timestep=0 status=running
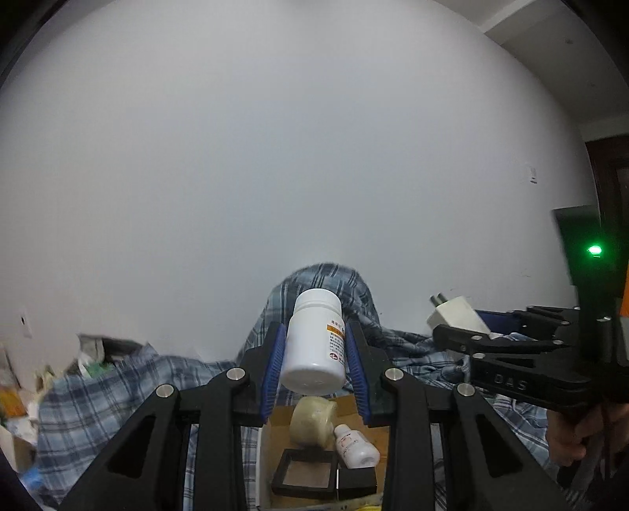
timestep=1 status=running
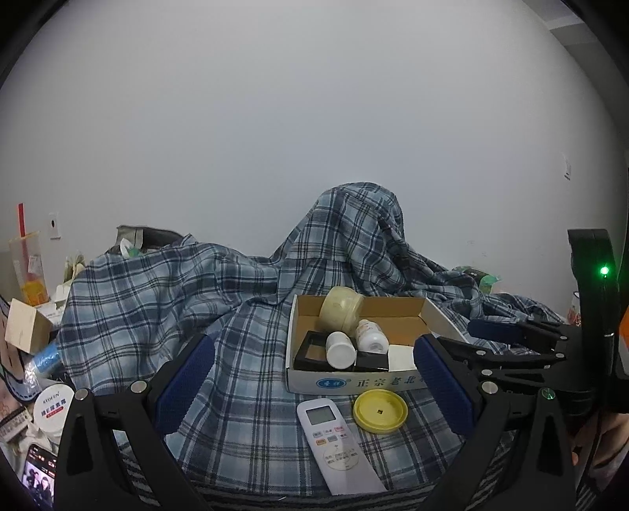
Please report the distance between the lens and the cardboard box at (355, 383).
That's 234 mm.

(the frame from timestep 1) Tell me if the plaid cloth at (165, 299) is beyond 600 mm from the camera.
No.

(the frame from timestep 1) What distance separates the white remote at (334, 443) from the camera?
I'd estimate 166 mm.

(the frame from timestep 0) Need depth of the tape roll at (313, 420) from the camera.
Close to 250 mm.

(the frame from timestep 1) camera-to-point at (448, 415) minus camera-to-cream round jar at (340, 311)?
Just about -264 mm.

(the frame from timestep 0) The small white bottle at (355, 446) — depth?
It's roughly 215 mm from the lens.

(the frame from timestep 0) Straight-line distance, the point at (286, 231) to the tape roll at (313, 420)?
Just about 365 mm.

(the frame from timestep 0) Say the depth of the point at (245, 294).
Estimated at 490 mm.

